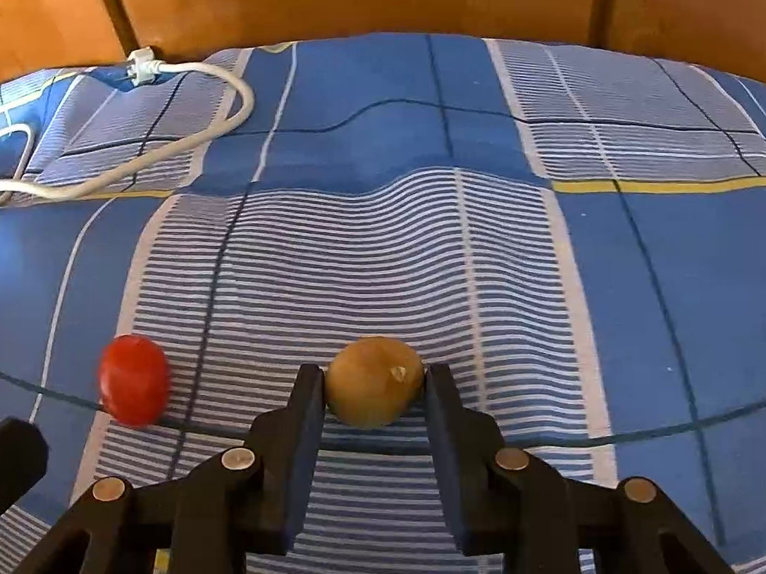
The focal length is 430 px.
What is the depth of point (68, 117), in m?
0.26
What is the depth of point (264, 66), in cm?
26.1
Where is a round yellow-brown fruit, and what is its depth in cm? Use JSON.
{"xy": [373, 380], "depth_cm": 10.9}
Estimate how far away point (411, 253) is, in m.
0.15
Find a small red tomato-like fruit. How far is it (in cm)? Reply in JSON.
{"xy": [134, 374], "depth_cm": 11.7}
